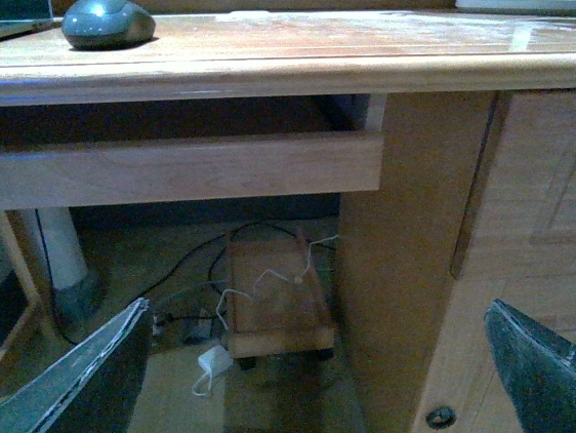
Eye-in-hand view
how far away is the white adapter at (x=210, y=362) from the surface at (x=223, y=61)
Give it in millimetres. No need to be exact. around 924mm
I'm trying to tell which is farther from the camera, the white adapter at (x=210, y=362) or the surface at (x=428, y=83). the white adapter at (x=210, y=362)
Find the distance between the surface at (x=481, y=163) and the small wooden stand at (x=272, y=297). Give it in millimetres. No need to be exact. around 889mm
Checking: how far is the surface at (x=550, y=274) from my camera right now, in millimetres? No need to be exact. around 448mm
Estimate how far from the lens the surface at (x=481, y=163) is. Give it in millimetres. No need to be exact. around 387mm
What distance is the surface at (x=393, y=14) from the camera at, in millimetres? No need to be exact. around 653mm
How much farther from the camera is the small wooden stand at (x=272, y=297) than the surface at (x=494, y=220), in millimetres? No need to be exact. around 792mm
